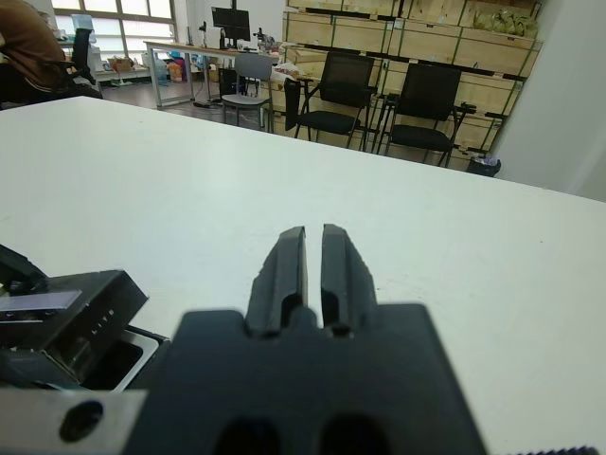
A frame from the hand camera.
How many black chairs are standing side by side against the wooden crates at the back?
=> Two black chairs
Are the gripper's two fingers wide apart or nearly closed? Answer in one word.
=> Closed
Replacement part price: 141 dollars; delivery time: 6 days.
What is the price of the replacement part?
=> The replacement part costs 141 dollars.
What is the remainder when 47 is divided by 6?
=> The remainder is 5, because 6 times 7 is 42 and 47 minus 42 is 5.
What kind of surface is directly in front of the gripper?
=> A plain white tabletop
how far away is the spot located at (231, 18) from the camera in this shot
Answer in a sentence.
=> The z-distance from the camera to the spot located at (231, 18) is 3.69 metres.
